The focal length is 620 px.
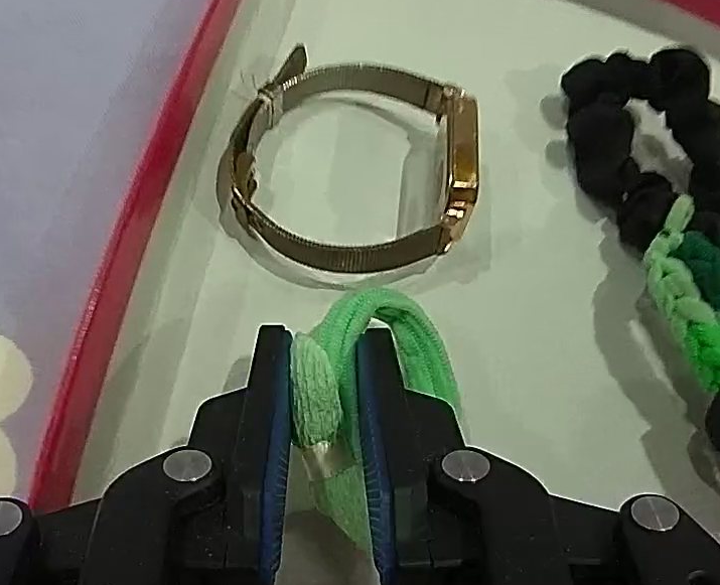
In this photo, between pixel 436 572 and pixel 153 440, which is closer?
pixel 436 572

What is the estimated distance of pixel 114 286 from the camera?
115 mm

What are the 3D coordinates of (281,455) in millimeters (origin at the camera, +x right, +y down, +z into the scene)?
(-11, 24, 90)

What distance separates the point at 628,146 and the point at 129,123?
13.6 cm

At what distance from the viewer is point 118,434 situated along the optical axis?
12.0cm

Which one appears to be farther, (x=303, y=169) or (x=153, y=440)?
(x=303, y=169)

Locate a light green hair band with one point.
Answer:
(420, 346)

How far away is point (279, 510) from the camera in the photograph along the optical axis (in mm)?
81

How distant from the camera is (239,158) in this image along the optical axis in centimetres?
14.4

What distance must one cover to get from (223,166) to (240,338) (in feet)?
0.14

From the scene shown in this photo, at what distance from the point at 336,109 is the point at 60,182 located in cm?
7.6

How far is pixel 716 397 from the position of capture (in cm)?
13.5

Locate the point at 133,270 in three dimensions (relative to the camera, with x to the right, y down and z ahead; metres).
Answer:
(-0.046, -0.004, 0.122)

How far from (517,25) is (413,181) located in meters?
0.08

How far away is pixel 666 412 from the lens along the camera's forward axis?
15.6 centimetres

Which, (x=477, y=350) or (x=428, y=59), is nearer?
(x=477, y=350)

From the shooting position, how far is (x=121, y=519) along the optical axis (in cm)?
7.1

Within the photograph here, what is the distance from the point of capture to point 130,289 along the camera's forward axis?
0.12 meters
